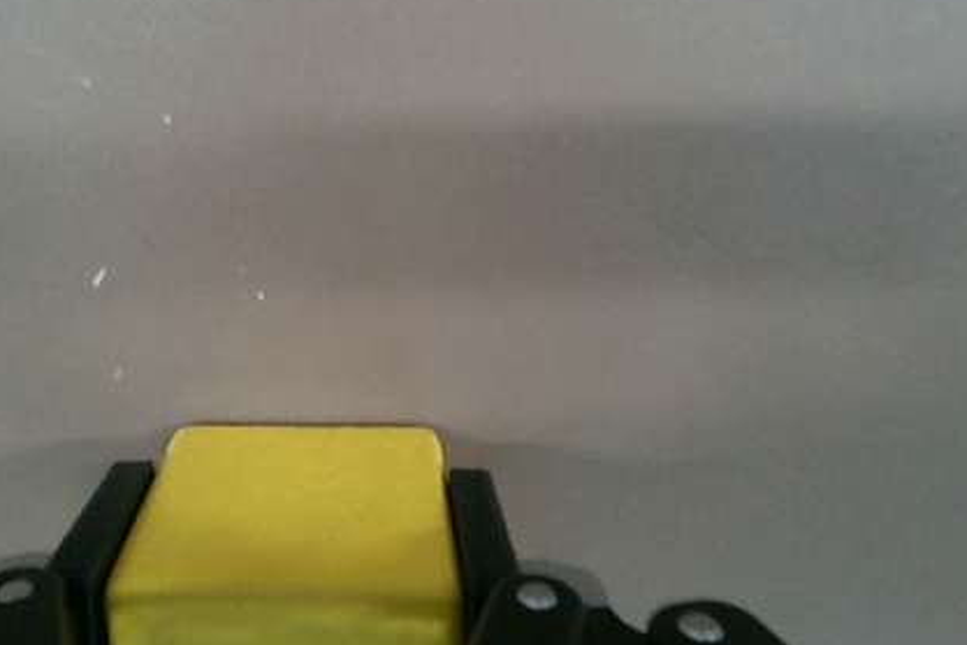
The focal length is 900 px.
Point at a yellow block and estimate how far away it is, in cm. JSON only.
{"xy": [284, 599], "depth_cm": 12.1}
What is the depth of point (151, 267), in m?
0.161
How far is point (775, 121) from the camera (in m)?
0.155
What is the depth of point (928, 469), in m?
0.168
